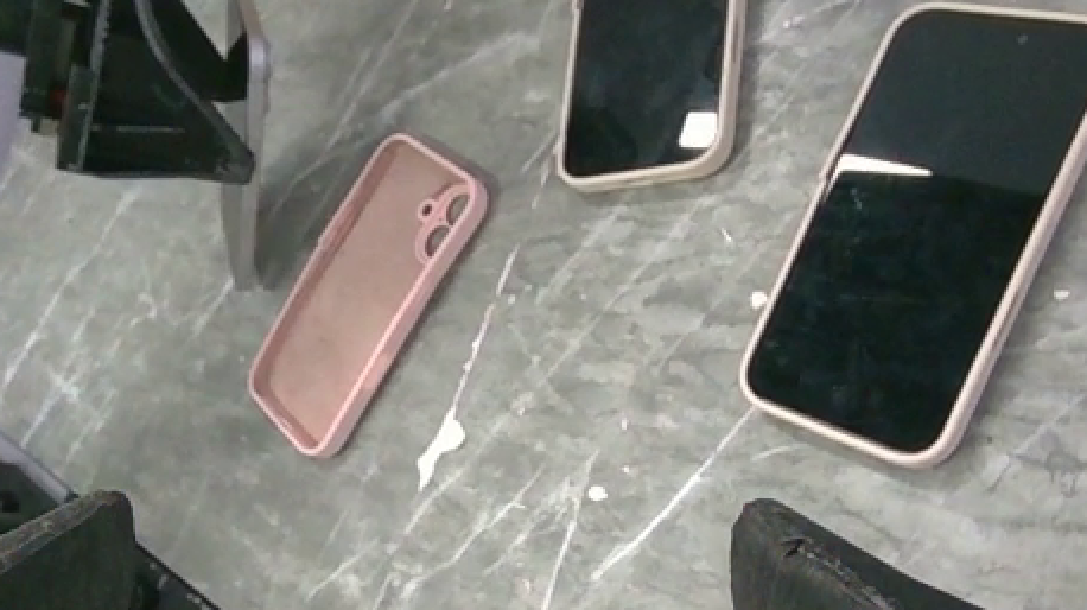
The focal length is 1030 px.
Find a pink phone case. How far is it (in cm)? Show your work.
Location: (414, 210)
Opposite edges: (279, 426), (445, 158)
Span in pixels = √((445 − 279)² + (426 − 158)²) = 315 px
True span ≈ 15.5 cm
Depth = focal length × true span / span in pixels = 1030 × 15.5 / 315 = 50.7 cm
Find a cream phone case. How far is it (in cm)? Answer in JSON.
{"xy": [855, 442], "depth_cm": 33.2}
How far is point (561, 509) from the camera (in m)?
0.41
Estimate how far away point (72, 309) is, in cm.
66.6
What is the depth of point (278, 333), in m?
0.53
